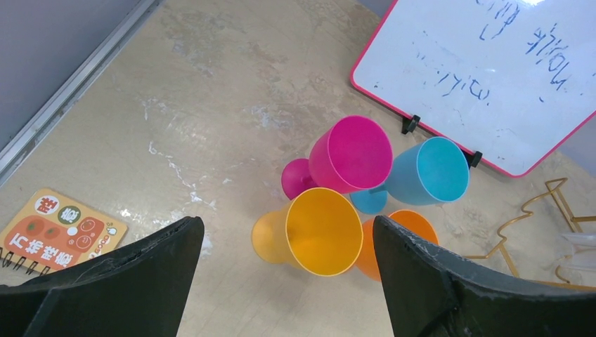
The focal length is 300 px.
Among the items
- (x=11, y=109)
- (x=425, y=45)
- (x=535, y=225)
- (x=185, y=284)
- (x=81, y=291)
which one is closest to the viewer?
(x=81, y=291)

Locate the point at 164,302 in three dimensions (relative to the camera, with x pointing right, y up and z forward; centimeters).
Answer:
(-4.9, -4.6, 10.5)

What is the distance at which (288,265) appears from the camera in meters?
0.437

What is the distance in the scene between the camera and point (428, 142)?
0.378 metres

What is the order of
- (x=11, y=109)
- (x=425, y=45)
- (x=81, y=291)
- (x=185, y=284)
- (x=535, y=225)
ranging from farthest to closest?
(x=535, y=225) > (x=425, y=45) > (x=11, y=109) > (x=185, y=284) > (x=81, y=291)

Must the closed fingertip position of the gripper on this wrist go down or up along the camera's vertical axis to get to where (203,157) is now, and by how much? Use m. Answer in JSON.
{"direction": "up", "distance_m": 0.044}

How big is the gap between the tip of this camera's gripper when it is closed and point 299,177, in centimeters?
32.2

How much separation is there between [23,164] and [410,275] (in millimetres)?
444

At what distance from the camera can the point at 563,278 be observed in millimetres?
645

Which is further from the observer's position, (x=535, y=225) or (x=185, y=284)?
(x=535, y=225)

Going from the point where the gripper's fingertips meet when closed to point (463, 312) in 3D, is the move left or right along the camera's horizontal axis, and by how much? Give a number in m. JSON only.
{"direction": "right", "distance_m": 0.044}

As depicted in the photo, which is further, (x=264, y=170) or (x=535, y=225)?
(x=535, y=225)

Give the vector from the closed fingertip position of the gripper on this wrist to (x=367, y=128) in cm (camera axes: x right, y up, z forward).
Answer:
(8.4, 7.4, 20.4)

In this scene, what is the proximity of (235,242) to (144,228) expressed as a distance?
11.7 centimetres

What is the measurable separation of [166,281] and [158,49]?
0.431m

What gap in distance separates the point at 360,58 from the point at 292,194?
0.258 m

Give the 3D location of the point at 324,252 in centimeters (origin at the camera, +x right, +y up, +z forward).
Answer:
(2.4, -9.1, 33.9)

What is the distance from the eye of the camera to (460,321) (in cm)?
6.8

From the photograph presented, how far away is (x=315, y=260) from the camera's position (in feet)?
1.085

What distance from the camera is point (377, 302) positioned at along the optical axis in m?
0.473

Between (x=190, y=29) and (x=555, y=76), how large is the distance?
1.984 feet

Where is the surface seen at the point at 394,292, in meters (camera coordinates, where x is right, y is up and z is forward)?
(0.035, -0.047, 0.116)

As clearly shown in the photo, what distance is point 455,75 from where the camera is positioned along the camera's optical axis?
512mm

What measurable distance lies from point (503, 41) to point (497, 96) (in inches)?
3.64

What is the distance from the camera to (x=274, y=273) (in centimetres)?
42.7

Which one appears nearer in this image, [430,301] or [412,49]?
[430,301]

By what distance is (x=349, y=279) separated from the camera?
1.528 feet
